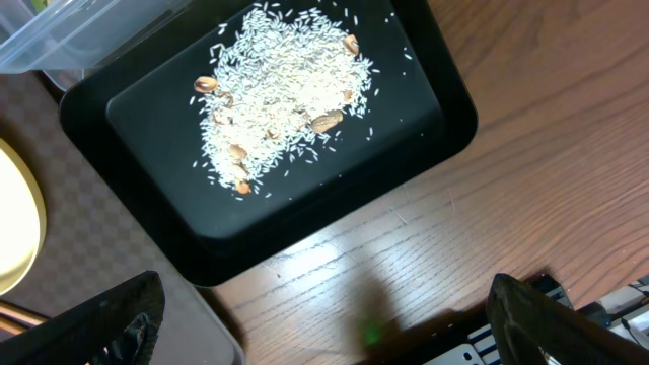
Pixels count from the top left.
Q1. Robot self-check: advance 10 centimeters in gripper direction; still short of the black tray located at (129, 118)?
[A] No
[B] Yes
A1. [B]

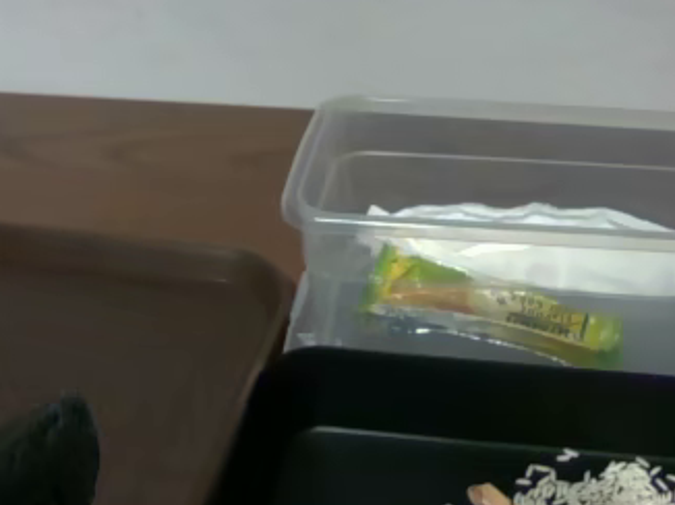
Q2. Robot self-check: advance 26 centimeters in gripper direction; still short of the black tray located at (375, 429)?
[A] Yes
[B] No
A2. [B]

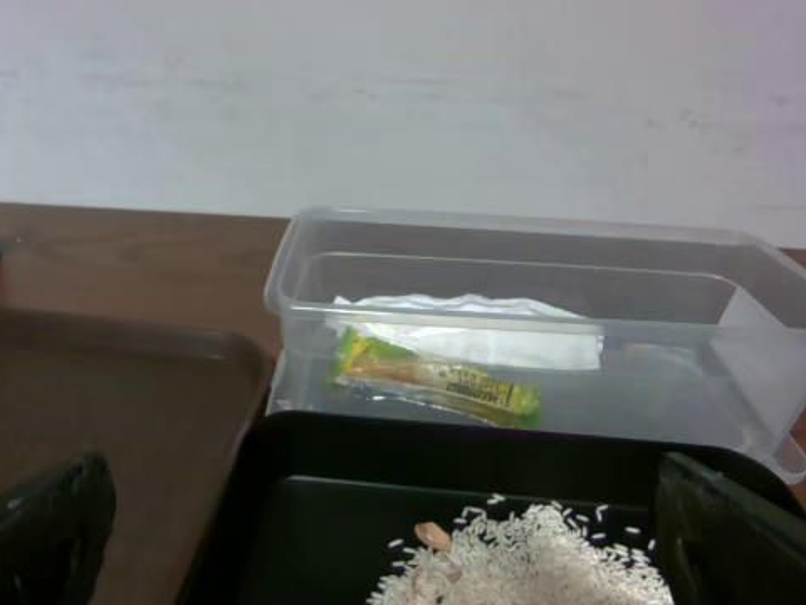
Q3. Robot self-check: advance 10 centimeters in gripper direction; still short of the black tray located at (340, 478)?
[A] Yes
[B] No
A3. [A]

